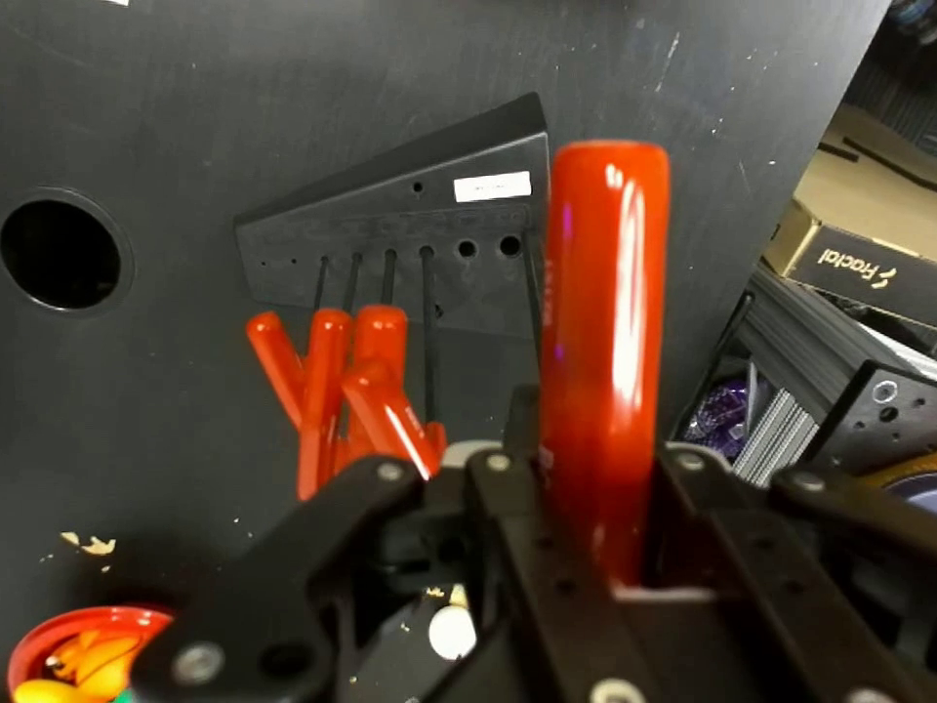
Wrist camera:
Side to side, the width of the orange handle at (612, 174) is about 21 millimetres.
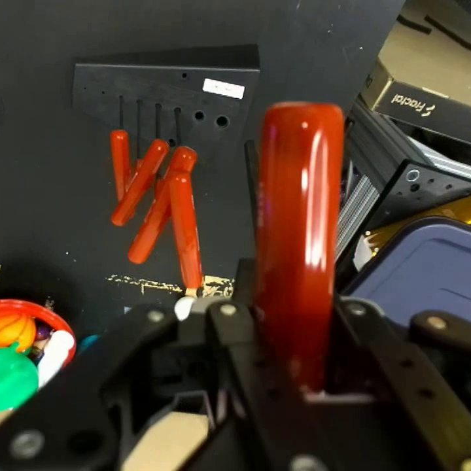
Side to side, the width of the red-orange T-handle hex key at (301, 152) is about 20 millimetres.
